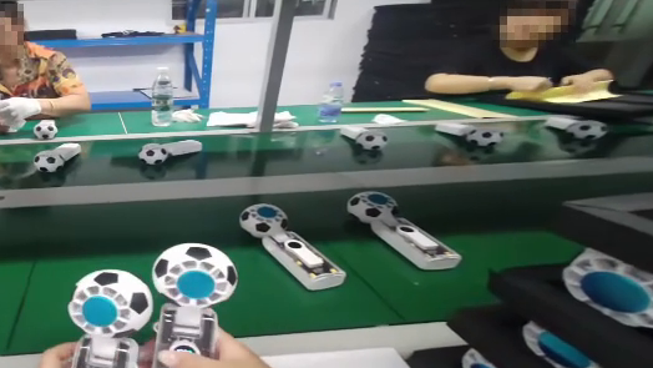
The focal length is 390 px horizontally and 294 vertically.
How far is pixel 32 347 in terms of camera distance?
0.318 metres

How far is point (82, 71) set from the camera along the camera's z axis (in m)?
2.924

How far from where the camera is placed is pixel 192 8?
3126mm

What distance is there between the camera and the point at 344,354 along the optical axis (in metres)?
0.426
